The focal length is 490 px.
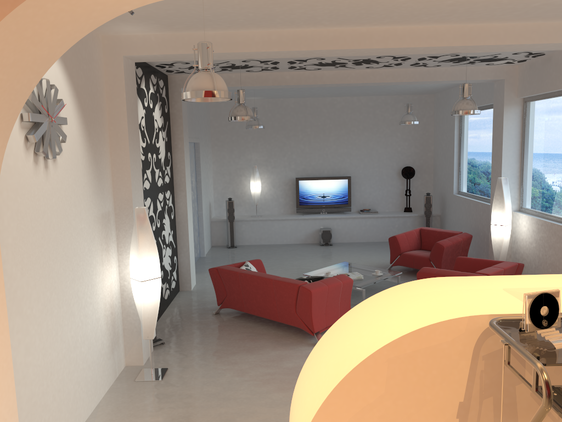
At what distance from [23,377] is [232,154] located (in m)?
9.17

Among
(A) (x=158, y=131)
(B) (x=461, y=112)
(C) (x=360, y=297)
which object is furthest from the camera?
(C) (x=360, y=297)

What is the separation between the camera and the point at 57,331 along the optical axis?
150 inches

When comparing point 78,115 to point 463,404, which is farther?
point 78,115

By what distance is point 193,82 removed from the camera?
11.4 feet

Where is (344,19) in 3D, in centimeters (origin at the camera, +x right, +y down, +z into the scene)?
(59, -178, 452)

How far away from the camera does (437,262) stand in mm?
8187

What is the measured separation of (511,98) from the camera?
303 inches

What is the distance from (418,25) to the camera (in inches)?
190

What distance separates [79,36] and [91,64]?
2.79 metres

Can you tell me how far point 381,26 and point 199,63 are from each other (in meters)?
2.19

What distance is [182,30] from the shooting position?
478 cm

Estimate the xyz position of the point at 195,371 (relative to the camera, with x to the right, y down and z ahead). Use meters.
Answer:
(-0.91, 1.71, 5.18)

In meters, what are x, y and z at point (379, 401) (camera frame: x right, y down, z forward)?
(0.36, 0.70, 1.78)

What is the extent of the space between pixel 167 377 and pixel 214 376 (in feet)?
1.64

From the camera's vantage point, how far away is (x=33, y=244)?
3.48 metres

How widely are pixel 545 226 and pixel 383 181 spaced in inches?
215

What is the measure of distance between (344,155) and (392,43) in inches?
284

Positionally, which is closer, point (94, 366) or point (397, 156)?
point (94, 366)

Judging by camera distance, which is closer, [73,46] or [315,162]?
[73,46]

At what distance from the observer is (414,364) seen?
176 centimetres

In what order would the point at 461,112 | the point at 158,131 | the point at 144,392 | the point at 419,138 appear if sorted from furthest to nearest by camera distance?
1. the point at 419,138
2. the point at 158,131
3. the point at 461,112
4. the point at 144,392

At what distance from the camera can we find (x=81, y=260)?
429 centimetres
